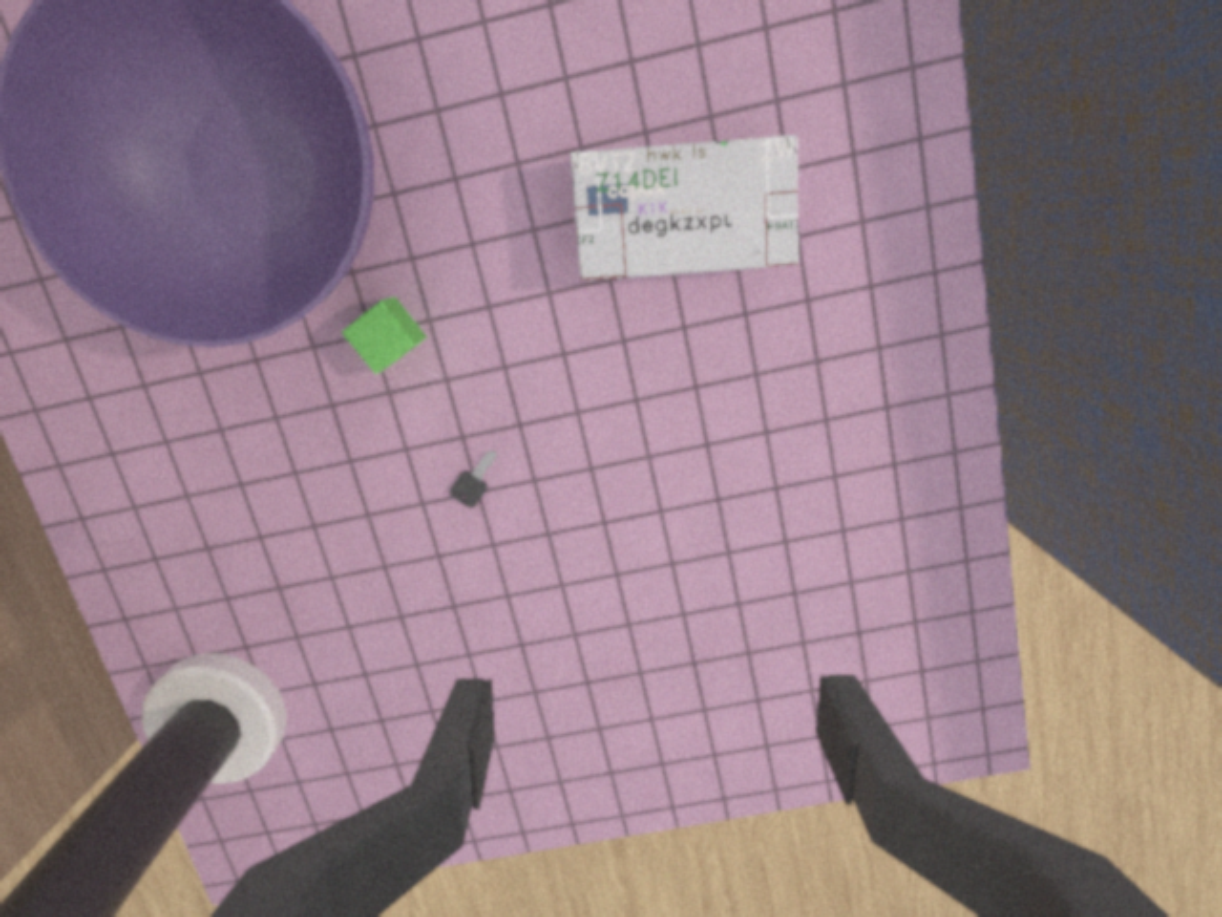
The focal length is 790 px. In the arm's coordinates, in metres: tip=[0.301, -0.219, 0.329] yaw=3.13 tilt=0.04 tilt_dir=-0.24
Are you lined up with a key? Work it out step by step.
Key: pixel (472, 482)
Going straight down, the gripper lands at: (640, 385)
Error right in the picture: about -0.104 m
Error up in the picture: about -0.061 m
Picture right, in the arm's axes = (cos(yaw), sin(yaw)) = (cos(3.13), sin(3.13)) = (-1.000, 0.012)
Picture up, in the arm's axes = (-sin(yaw), cos(yaw)) = (-0.012, -1.000)
Move = error right * picture right + error up * picture up = -0.104 * (-1.000, 0.012) + (-0.061) * (-0.012, -1.000) = (0.105, 0.060) m
New position = tip + move = (0.301, -0.219) + (0.105, 0.060) = (0.406, -0.159) m
Length of the move = sqrt(0.105^2 + 0.060^2) = 0.121 m
Lined up (within 0.02 m)? 0.121 >= 0.02, so no
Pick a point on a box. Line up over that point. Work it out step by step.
Box: pixel (686, 207)
Going straight down, the gripper lands at: (640, 385)
Error right in the picture: about 0.022 m
Error up in the picture: about 0.101 m
Picture right, in the arm's axes = (cos(yaw), sin(yaw)) = (cos(3.13), sin(3.13)) = (-1.000, 0.012)
Picture up, in the arm's axes = (-sin(yaw), cos(yaw)) = (-0.012, -1.000)
Move = error right * picture right + error up * picture up = 0.022 * (-1.000, 0.012) + 0.101 * (-0.012, -1.000) = (-0.023, -0.101) m
New position = tip + move = (0.301, -0.219) + (-0.023, -0.101) = (0.278, -0.320) m
Length of the move = sqrt((-0.023)^2 + (-0.101)^2) = 0.104 m
Already lined up (within 0.02 m)? 0.104 >= 0.02, so no
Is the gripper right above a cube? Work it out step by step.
Cube: pixel (384, 335)
Going straight down, the gripper lands at: (640, 385)
Error right in the picture: about -0.143 m
Error up in the picture: about 0.033 m
Picture right, in the arm's axes = (cos(yaw), sin(yaw)) = (cos(3.13), sin(3.13)) = (-1.000, 0.012)
Picture up, in the arm's axes = (-sin(yaw), cos(yaw)) = (-0.012, -1.000)
Move = error right * picture right + error up * picture up = -0.143 * (-1.000, 0.012) + 0.033 * (-0.012, -1.000) = (0.143, -0.035) m
New position = tip + move = (0.301, -0.219) + (0.143, -0.035) = (0.444, -0.254) m
Length of the move = sqrt(0.143^2 + (-0.035)^2) = 0.147 m
Lined up (within 0.02 m)? 0.147 >= 0.02, so no
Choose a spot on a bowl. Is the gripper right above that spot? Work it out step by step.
Bowl: pixel (186, 161)
Going straight down, the gripper lands at: (640, 385)
Error right in the picture: about -0.255 m
Error up in the picture: about 0.127 m
Picture right, in the arm's axes = (cos(yaw), sin(yaw)) = (cos(3.13), sin(3.13)) = (-1.000, 0.012)
Picture up, in the arm's axes = (-sin(yaw), cos(yaw)) = (-0.012, -1.000)
Move = error right * picture right + error up * picture up = -0.255 * (-1.000, 0.012) + 0.127 * (-0.012, -1.000) = (0.253, -0.130) m
New position = tip + move = (0.301, -0.219) + (0.253, -0.130) = (0.554, -0.349) m
Length of the move = sqrt(0.253^2 + (-0.130)^2) = 0.284 m
Lined up (within 0.02 m)? 0.284 >= 0.02, so no
